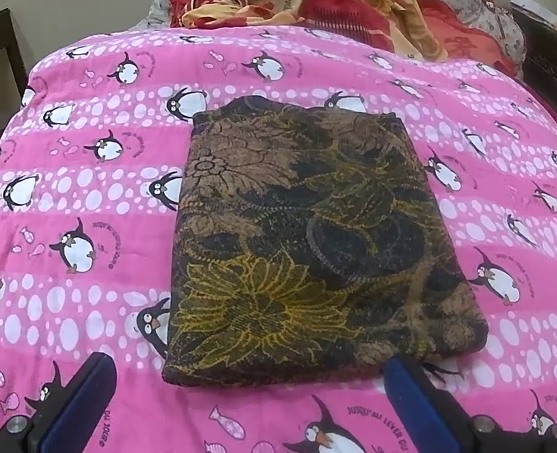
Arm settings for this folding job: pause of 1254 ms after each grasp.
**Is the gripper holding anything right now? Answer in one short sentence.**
No, the gripper's jaws are open and don't appear to be holding anything.

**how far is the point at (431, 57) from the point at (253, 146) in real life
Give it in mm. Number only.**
801

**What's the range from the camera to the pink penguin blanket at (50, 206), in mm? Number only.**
261

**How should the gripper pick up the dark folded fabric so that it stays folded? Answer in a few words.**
Grip all layers together, lift slowly

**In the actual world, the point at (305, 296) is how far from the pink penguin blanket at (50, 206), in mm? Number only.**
264

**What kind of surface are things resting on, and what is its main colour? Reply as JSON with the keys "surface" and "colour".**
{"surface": "patterned bedspread or sheet", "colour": "pink"}

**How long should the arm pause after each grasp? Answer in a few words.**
1254 ms

